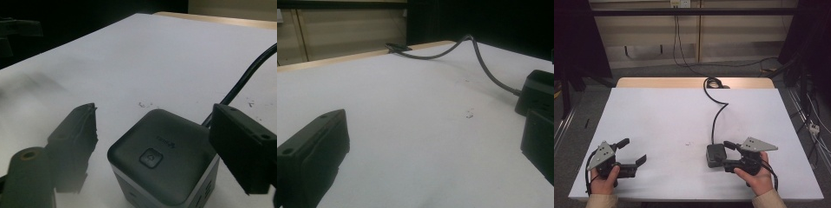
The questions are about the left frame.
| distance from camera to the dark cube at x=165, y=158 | 114 mm |
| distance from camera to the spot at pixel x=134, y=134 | 133 mm |
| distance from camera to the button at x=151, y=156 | 117 mm |
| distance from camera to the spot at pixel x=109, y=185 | 170 mm |
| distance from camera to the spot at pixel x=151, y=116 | 144 mm |
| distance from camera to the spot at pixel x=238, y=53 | 305 mm |
